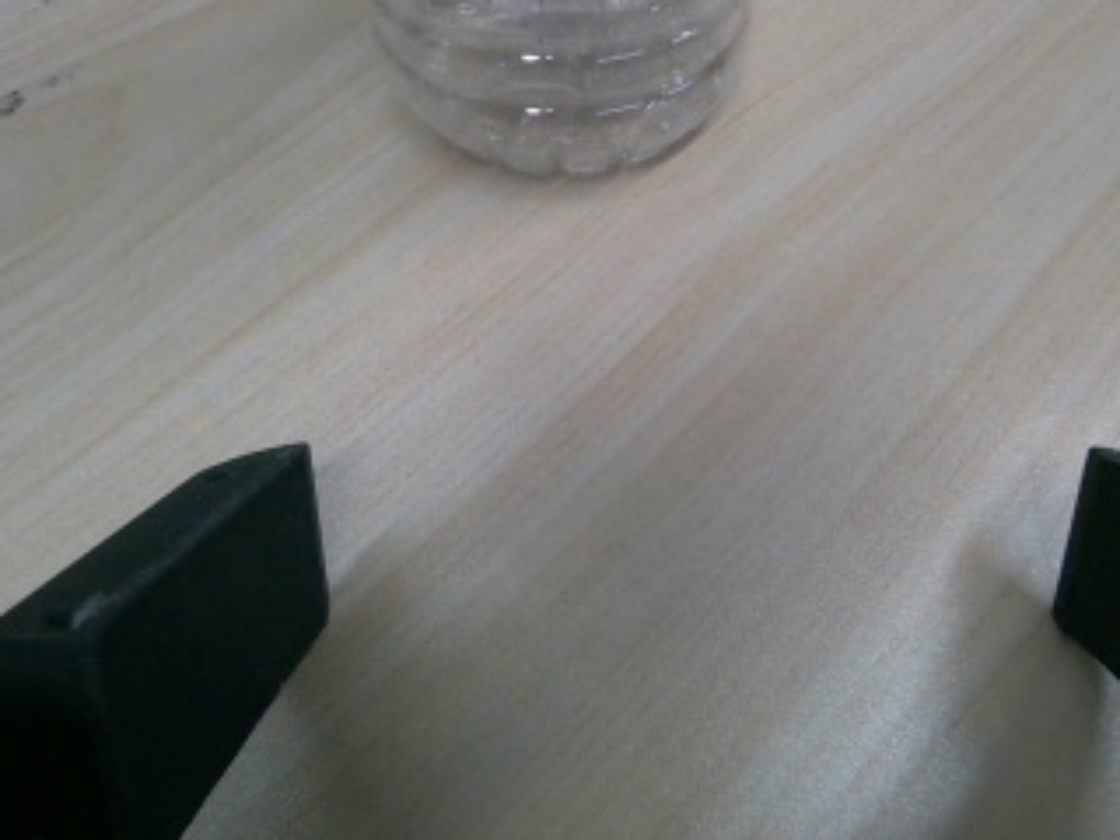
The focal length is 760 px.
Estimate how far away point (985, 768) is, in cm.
9.0
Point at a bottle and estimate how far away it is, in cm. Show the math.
Location: (565, 85)
Opposite edges: (404, 87), (733, 87)
Size in pixels = 733 − 404 = 329 px
Real size ≈ 5.9 cm
Depth = focal length × real size / size in pixels = 760 × 5.9 / 329 = 13.6 cm
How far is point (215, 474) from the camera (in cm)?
7.6
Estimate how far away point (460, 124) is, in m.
0.131
